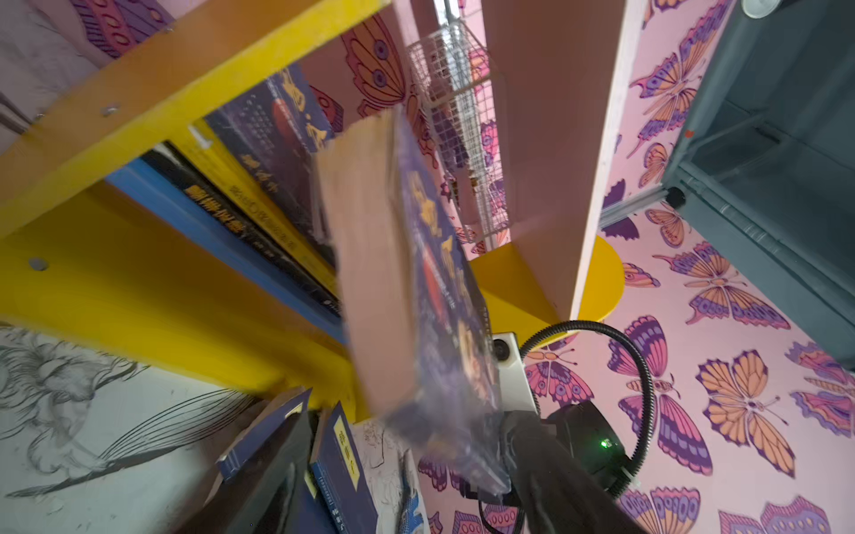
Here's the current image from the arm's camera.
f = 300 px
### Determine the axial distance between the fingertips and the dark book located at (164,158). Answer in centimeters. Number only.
10.0

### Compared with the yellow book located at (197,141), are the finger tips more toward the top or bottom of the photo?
bottom

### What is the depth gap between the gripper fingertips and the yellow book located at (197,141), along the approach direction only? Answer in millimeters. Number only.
106

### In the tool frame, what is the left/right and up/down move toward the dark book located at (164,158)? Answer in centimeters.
left: 12.4, then up: 6.3

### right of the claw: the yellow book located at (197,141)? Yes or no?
no

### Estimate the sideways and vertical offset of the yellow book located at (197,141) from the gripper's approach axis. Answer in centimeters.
left: 10.9, then up: 7.0

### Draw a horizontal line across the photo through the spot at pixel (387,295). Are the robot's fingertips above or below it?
below

